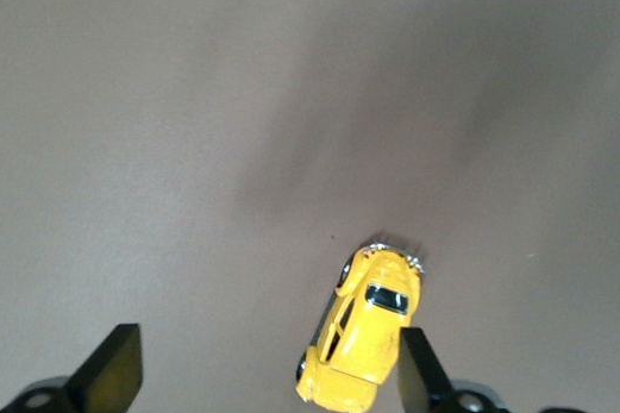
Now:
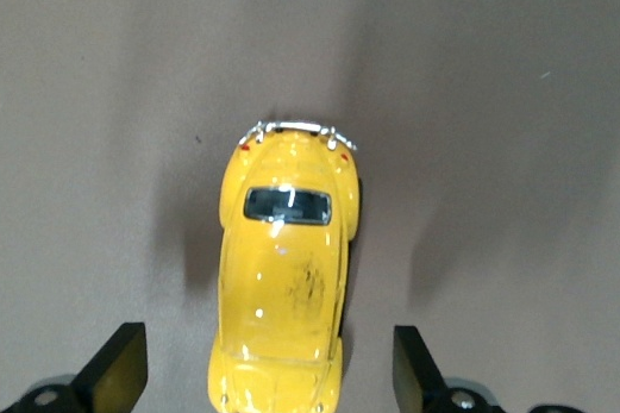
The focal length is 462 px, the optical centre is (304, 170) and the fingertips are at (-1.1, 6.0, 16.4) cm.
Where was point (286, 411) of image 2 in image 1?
[341, 404]
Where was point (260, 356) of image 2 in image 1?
[343, 372]
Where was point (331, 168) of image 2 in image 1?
[410, 281]
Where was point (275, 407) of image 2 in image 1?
[336, 401]
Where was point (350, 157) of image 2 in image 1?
[419, 276]
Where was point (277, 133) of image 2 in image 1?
[383, 251]
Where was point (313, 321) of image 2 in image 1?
[385, 362]
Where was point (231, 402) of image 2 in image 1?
[312, 393]
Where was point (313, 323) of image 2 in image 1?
[384, 363]
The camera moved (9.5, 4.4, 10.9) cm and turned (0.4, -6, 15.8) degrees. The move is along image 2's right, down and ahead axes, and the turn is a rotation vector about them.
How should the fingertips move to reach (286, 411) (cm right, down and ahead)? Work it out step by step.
In image 1: (341, 404)
Lens distortion: small
With the camera's turn undone = (341, 404) rotated by (-0.4, 6, -15.8) degrees = (455, 387)
Disparity in x = 455 − 286 = 169 px
Pixels from centre = 455 − 304 = 151 px
Depth = (focal length × move right − pixels from centre × move ahead) / disparity = (462 × 9.5 − 151 × 10.9) / 169 = (4389 − 1645.9) / 169 = 2743.1 / 169 = 16.2 cm
Right of the camera = (x − centre x) × depth / focal length = (286 − 304) × 16.2 / 462 = -0.6 cm
Down from the camera = (y − centre y) × depth / focal length = (411 − 170) × 16.2 / 462 = 8.5 cm
Offset = (right, down, depth) − fingertips = (-0.6, 8.5, 16.2) − (-1.1, 6.0, 16.4) = (0.5, 2.5, -0.2) cm
Would the fingertips close on that exact spot? no
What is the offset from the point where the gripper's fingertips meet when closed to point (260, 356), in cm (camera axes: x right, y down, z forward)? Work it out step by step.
In image 1: (343, 372)
Lens distortion: small
With the camera's turn undone = (343, 372) rotated by (-0.4, 6, -15.8) degrees = (448, 355)
Disparity in x = 448 − 260 = 188 px
Pixels from centre = 448 − 304 = 144 px
Depth = (focal length × move right − pixels from centre × move ahead) / disparity = (462 × 9.5 − 144 × 10.9) / 188 = (4389 − 1569.6) / 188 = 2819.4 / 188 = 15.0 cm
Right of the camera = (x − centre x) × depth / focal length = (260 − 304) × 15.0 / 462 = -1.4 cm
Down from the camera = (y − centre y) × depth / focal length = (356 − 170) × 15.0 / 462 = 6.0 cm
Offset = (right, down, depth) − fingertips = (-1.4, 6.0, 15.0) − (-1.1, 6.0, 16.4) = (-0.3, 0.0, -1.4) cm
Would the fingertips close on that exact spot? yes
